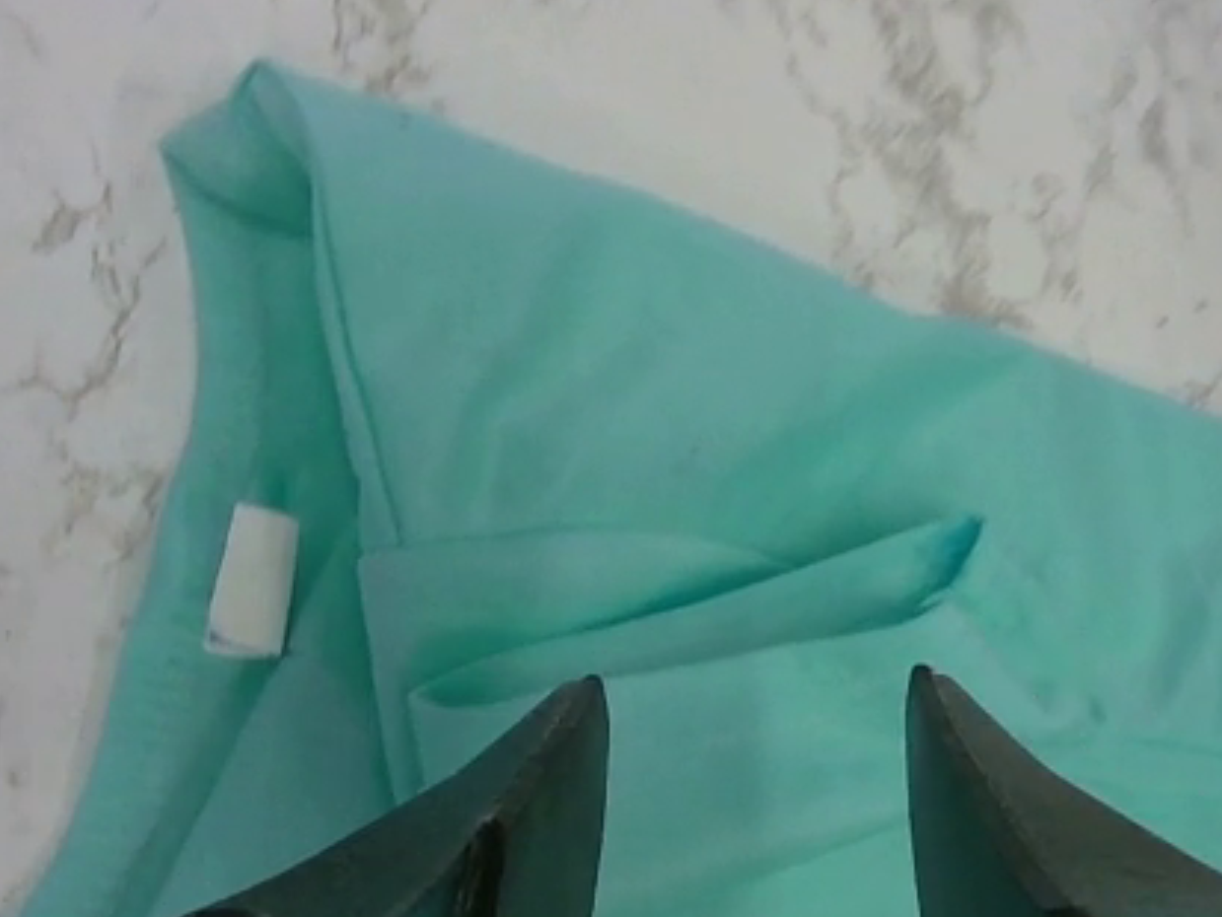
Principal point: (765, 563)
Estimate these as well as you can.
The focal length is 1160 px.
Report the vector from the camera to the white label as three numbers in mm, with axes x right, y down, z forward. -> (-97, -2, 220)
